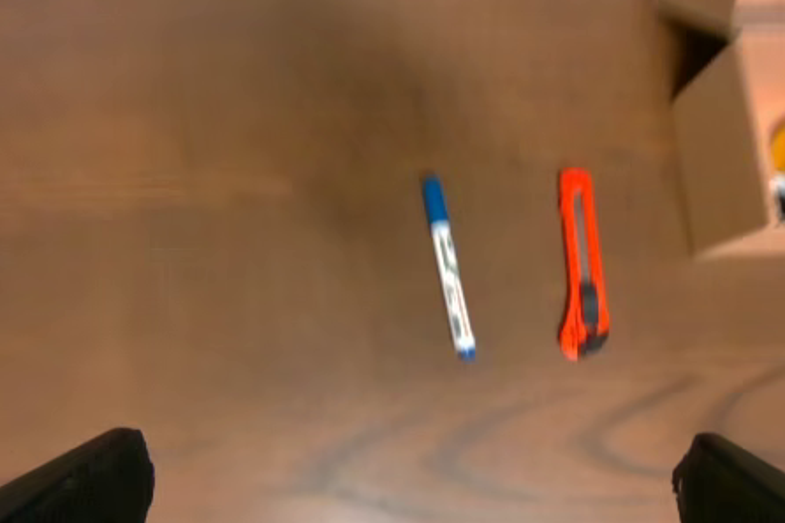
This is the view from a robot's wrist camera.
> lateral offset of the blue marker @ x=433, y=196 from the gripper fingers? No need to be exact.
It comes to 2 centimetres to the right.
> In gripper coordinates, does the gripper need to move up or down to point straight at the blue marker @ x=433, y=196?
It's down.
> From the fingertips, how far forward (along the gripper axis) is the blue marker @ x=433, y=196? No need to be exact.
35 centimetres.
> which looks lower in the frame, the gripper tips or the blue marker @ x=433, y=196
In the frame, the gripper tips appear lower than the blue marker @ x=433, y=196.
